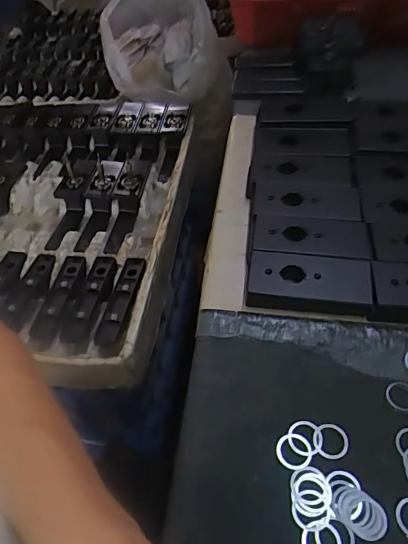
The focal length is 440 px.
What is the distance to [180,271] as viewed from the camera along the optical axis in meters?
0.960

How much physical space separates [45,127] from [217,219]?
533mm

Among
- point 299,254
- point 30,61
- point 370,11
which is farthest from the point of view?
point 30,61

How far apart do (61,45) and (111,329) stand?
1.219 m

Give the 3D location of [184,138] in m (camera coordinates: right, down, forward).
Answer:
(-0.036, -0.246, 0.804)

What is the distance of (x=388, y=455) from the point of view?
12.50 inches

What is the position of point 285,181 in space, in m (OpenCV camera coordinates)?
(0.087, -0.096, 0.465)

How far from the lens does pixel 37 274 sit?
25.27 inches

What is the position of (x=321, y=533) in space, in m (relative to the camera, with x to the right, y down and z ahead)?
(0.078, 0.173, 0.289)

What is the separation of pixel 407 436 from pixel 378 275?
0.134 m

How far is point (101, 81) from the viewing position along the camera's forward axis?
121.2cm

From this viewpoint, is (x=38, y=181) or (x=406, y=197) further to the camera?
(x=38, y=181)

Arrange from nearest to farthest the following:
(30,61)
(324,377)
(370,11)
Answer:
(324,377) < (370,11) < (30,61)

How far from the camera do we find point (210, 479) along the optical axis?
31.3cm

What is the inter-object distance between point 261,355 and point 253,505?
11.4cm

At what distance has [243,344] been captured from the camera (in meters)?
0.377

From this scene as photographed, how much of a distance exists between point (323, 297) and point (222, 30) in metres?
2.200

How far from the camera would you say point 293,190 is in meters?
0.454

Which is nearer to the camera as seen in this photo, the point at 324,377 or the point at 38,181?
the point at 324,377

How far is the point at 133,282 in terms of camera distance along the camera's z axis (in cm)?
61.2

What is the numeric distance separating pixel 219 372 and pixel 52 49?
1388mm

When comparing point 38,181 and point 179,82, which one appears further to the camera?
point 179,82

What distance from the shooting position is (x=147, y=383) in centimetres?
80.6
